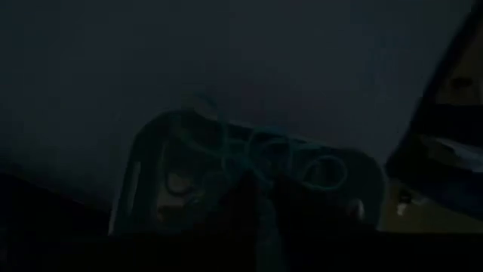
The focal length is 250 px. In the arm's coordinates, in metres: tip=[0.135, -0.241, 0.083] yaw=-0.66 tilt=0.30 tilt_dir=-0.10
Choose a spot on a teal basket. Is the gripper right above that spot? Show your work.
Teal basket: at (151, 143)
Where the gripper would land: (231, 146)
Gap right in the picture: about -0.056 m
Gap up in the picture: about 0.005 m
Picture right, in the arm's axes = (cos(yaw), sin(yaw)) = (cos(-0.66), sin(-0.66)) = (0.790, -0.613)
Picture up, in the arm's axes = (-sin(yaw), cos(yaw)) = (0.613, 0.790)
Move = gap right * picture right + gap up * picture up = -0.056 * (0.790, -0.613) + 0.005 * (0.613, 0.790) = (-0.041, 0.038) m
Target = tip + move = (0.135, -0.241) + (-0.041, 0.038) = (0.094, -0.203) m
Distance to move = sqrt((-0.041)^2 + 0.038^2) = 0.056 m
Lined up (within 0.02 m)? 0.056 >= 0.02, so no
